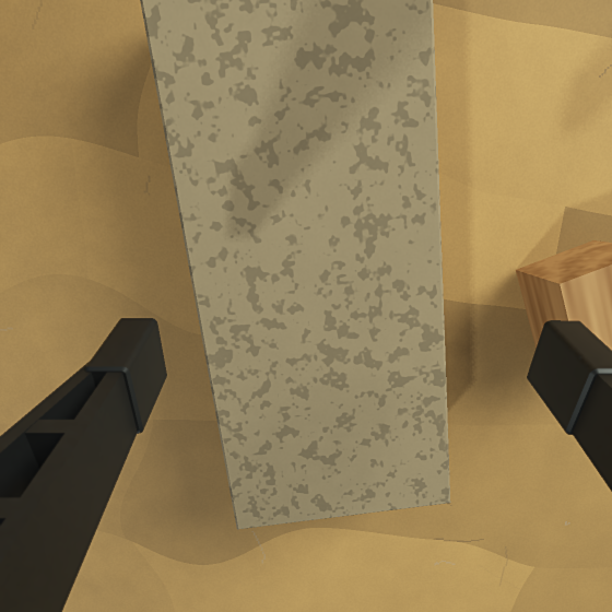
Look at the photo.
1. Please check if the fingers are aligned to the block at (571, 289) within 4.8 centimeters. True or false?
False
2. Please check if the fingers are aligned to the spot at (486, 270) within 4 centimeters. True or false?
False
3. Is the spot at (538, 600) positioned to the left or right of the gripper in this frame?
For the spot at (538, 600), it's right.
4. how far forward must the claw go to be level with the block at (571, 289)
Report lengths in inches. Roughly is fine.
Something like 2 inches.
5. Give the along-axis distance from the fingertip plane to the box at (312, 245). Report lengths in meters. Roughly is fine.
It's 0.04 meters.
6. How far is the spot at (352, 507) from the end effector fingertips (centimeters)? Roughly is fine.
About 7 centimeters.
